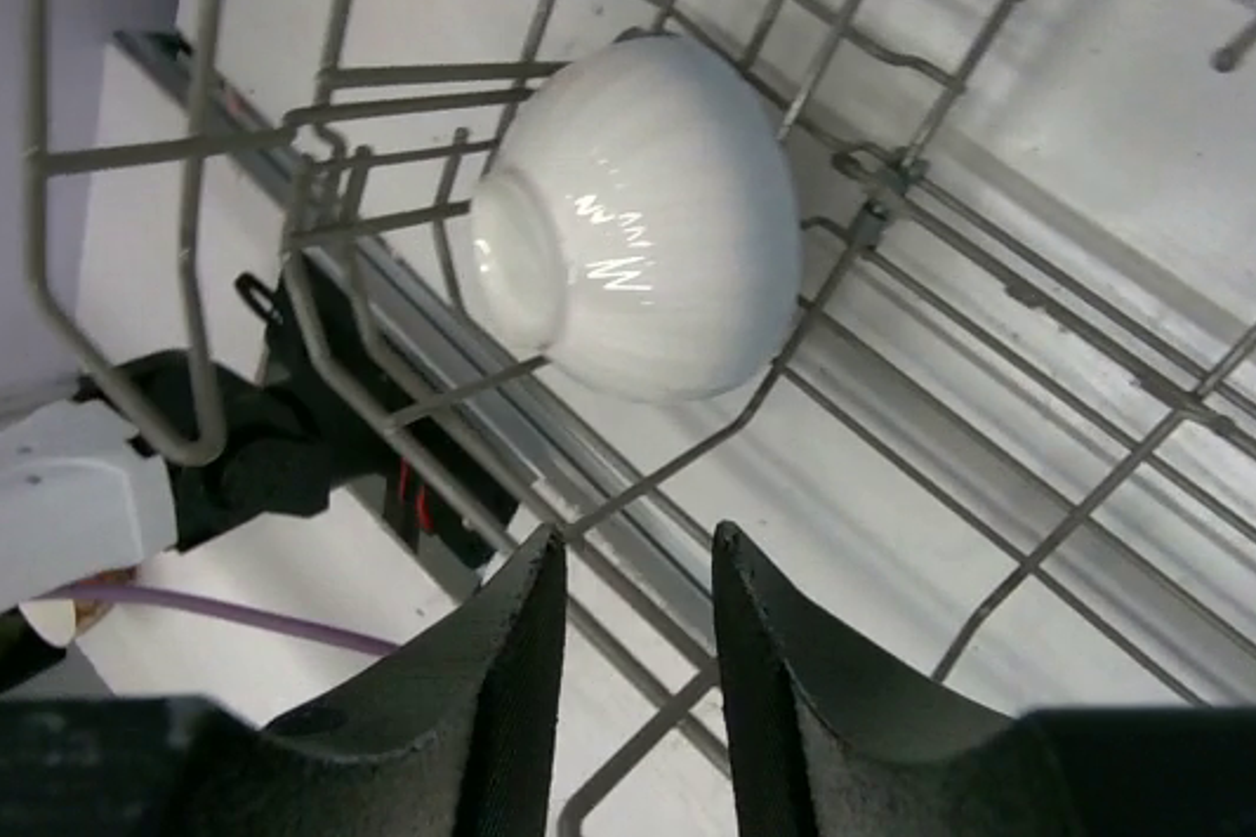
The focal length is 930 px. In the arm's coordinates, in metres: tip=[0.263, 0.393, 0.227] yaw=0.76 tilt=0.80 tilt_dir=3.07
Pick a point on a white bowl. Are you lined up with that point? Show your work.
White bowl: pixel (635, 215)
Going straight down, the gripper lands at: (1003, 300)
Offset right in the image ~ -0.071 m
Offset up in the image ~ 0.034 m
Image right, in the arm's axes = (cos(yaw), sin(yaw)) = (cos(0.76), sin(0.76)) = (0.725, 0.689)
Image up, in the arm's axes = (-sin(yaw), cos(yaw)) = (-0.689, 0.725)
Move = offset right * image right + offset up * image up = -0.071 * (0.725, 0.689) + 0.034 * (-0.689, 0.725) = (-0.075, -0.024) m
Goal = tip + move = (0.263, 0.393) + (-0.075, -0.024) = (0.188, 0.369) m
Distance to move = sqrt((-0.075)**2 + (-0.024)**2) = 0.079 m
Lined up (within 0.02 m)? 0.079 >= 0.02, so no
